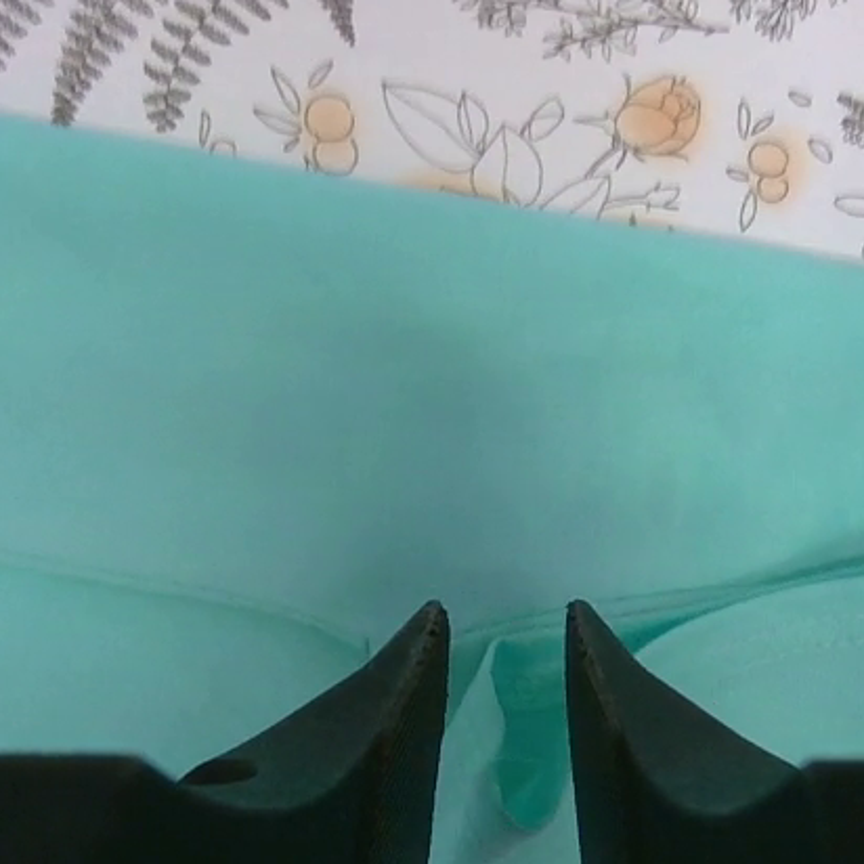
Right now, the teal cloth at 187,414 is 8.9 centimetres from the gripper tips.
